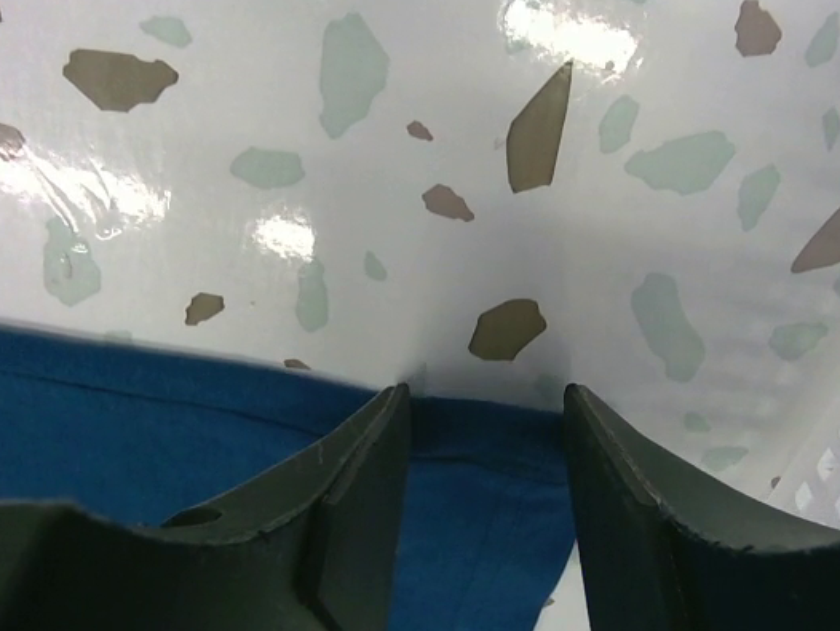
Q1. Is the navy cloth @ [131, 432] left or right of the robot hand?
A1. Left.

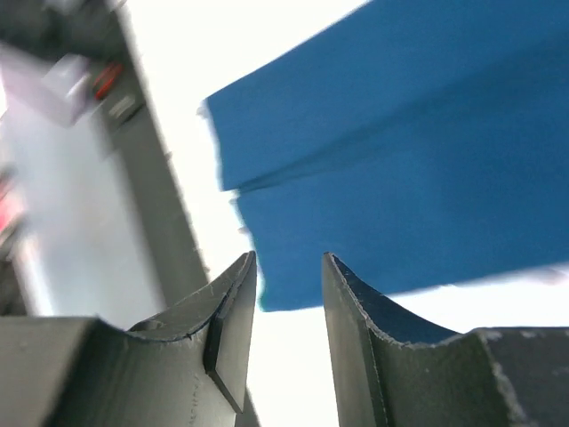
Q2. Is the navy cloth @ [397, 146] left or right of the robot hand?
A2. Right.

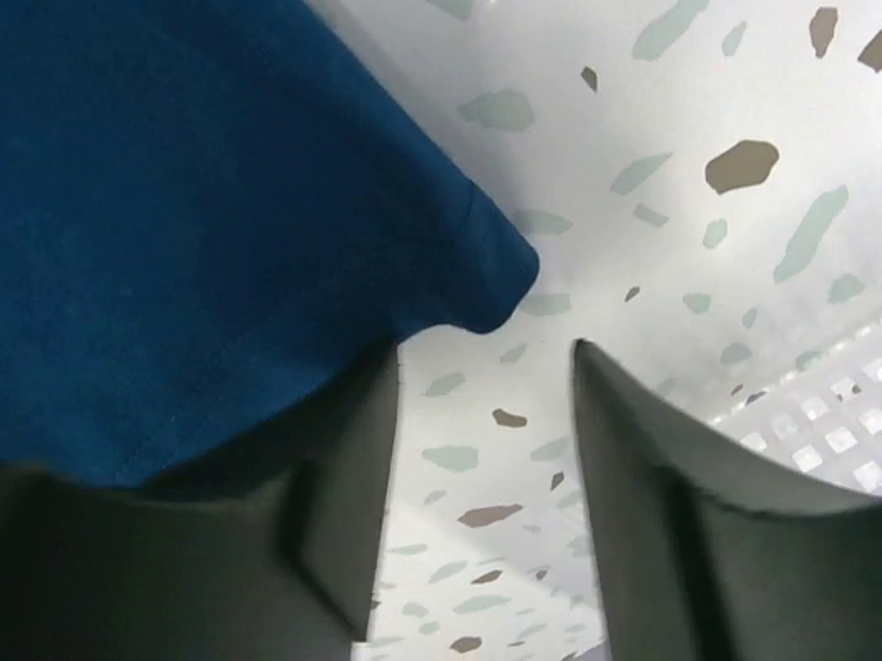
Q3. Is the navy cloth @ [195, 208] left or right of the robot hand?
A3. Left.

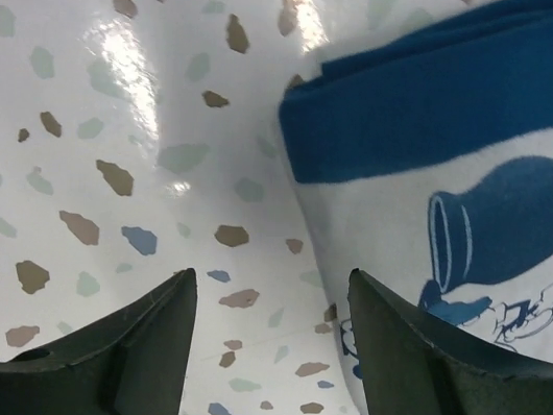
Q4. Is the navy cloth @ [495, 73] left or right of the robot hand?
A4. Right.

